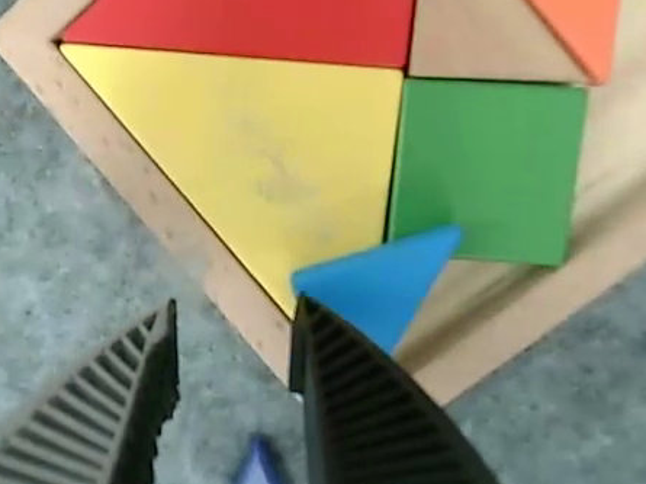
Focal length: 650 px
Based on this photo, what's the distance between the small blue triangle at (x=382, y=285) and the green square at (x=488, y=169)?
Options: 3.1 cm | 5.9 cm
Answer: 3.1 cm
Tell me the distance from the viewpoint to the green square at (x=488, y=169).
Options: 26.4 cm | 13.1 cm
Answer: 13.1 cm
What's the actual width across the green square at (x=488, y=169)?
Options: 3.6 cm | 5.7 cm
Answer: 3.6 cm
